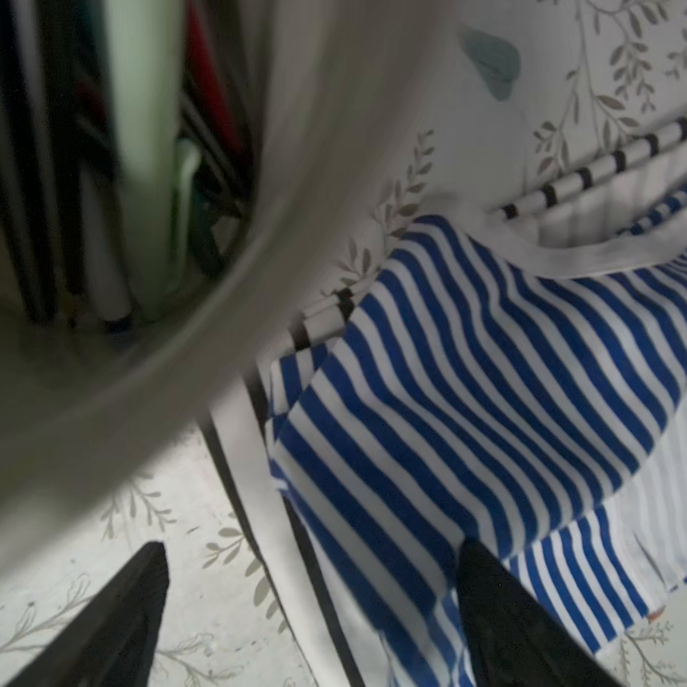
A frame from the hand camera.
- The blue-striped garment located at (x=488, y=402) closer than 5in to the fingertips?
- Yes
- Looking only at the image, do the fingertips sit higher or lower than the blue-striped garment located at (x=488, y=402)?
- Lower
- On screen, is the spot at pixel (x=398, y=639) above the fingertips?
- No
